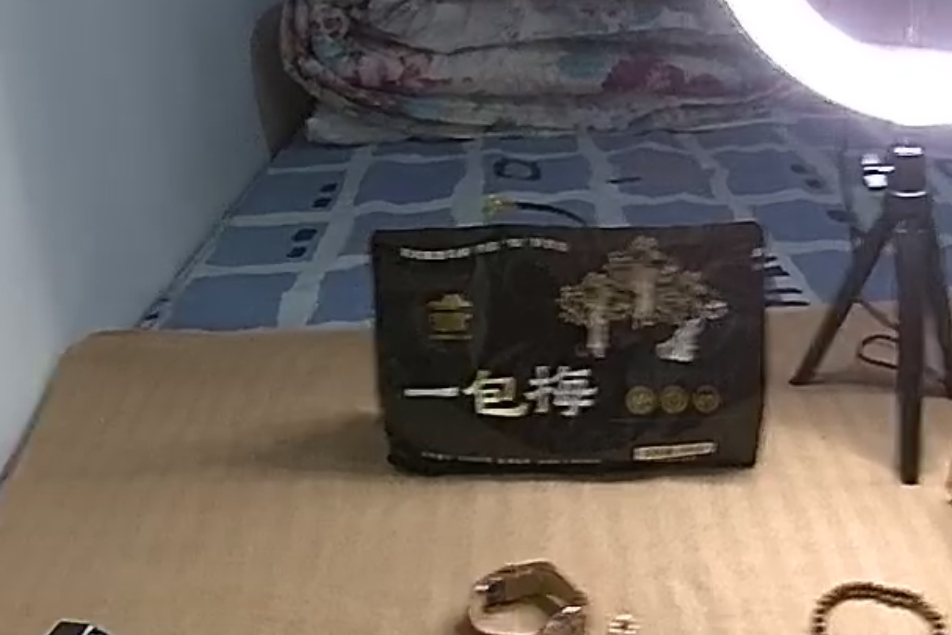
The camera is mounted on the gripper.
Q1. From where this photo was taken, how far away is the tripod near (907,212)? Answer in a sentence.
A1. In this image, the depth of the tripod near (907,212) is roughly 56.3 centimeters.

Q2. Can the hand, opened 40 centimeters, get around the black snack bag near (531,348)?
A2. Yes

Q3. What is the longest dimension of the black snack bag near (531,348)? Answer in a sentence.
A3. The maximum extent of the black snack bag near (531,348) is roughly 23.3 centimeters.

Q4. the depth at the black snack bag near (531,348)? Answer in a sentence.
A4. The depth at the black snack bag near (531,348) is 57.9 centimeters.

